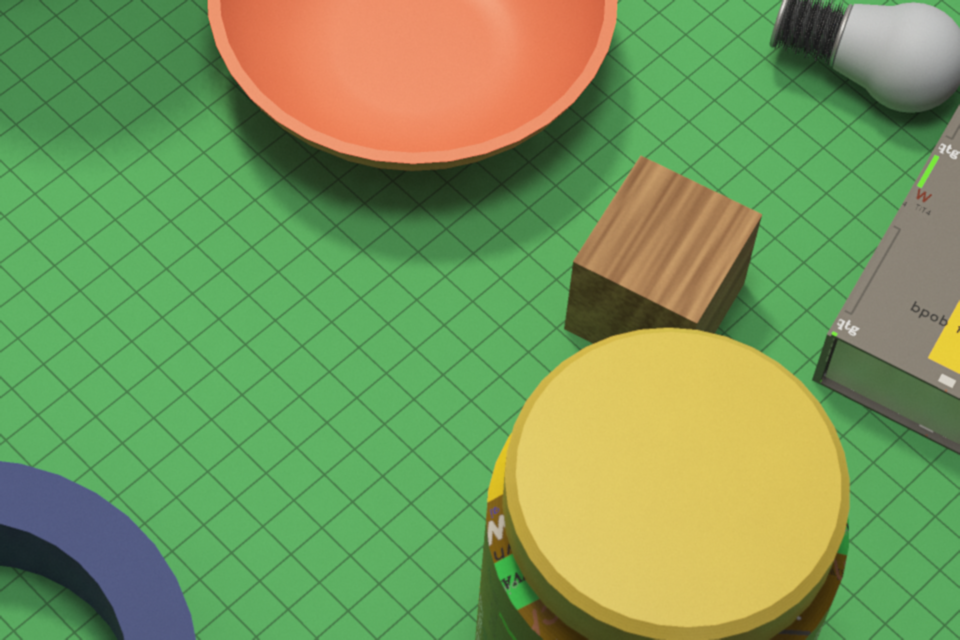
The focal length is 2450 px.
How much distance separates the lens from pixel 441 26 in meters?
0.62

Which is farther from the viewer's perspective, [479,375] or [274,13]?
[274,13]

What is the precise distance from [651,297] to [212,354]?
0.349ft

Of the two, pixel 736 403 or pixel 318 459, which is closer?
pixel 736 403

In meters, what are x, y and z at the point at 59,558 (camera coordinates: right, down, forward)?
(-0.092, 0.052, 0.535)

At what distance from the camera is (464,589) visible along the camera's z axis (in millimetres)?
553

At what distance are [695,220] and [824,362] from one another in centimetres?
4.6

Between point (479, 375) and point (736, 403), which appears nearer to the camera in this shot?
point (736, 403)

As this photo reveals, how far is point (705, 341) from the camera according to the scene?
1.556ft

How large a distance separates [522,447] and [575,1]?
0.18 meters

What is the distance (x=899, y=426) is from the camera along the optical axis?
1.893ft

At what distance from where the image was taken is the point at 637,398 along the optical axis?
46.8cm

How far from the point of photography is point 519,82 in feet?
2.02

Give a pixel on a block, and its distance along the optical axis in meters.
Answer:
(660,258), 0.560 meters

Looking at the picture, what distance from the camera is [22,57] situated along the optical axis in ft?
2.03

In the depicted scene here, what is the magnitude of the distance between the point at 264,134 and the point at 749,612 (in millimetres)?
218

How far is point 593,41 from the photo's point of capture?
598mm

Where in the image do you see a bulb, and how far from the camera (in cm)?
(879, 48), 60.3 cm

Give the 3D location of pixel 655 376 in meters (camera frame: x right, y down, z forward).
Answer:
(0.034, 0.011, 0.470)
